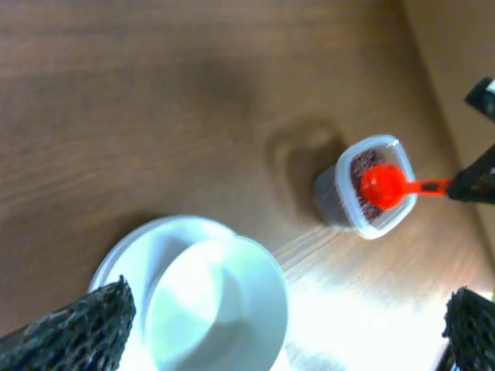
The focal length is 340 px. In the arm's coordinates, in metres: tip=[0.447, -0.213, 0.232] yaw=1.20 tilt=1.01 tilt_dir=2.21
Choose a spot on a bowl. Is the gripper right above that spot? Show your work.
Bowl: at (217, 317)
Spot straight below the gripper: (102, 304)
Offset right in the picture ≈ 0.084 m
Offset up in the picture ≈ -0.010 m
Picture right, in the arm's axes = (cos(yaw), sin(yaw)) = (cos(1.20), sin(1.20)) = (0.362, 0.932)
Picture up, in the arm's axes = (-sin(yaw), cos(yaw)) = (-0.932, 0.362)
Move = offset right × picture right + offset up × picture up = 0.084 × (0.362, 0.932) + (-0.010) × (-0.932, 0.362) = (0.040, 0.075) m
Target = tip + move = (0.447, -0.213) + (0.040, 0.075) = (0.487, -0.138) m
Distance to move = √(0.040² + 0.075²) = 0.085 m
Lined up (within 0.02 m)? 0.085 ≥ 0.02, so no
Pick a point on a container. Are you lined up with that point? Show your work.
Container: at (338, 199)
Spot straight below the gripper: (102, 304)
Offset right in the picture ≈ 0.231 m
Offset up in the picture ≈ 0.125 m
Picture right, in the arm's axes = (cos(yaw), sin(yaw)) = (cos(1.20), sin(1.20)) = (0.362, 0.932)
Picture up, in the arm's axes = (-sin(yaw), cos(yaw)) = (-0.932, 0.362)
Move = offset right × picture right + offset up × picture up = 0.231 × (0.362, 0.932) + 0.125 × (-0.932, 0.362) = (-0.033, 0.261) m
Target = tip + move = (0.447, -0.213) + (-0.033, 0.261) = (0.414, 0.048) m
Distance to move = √((-0.033)² + 0.261²) = 0.263 m
Lined up (within 0.02 m)? 0.263 ≥ 0.02, so no
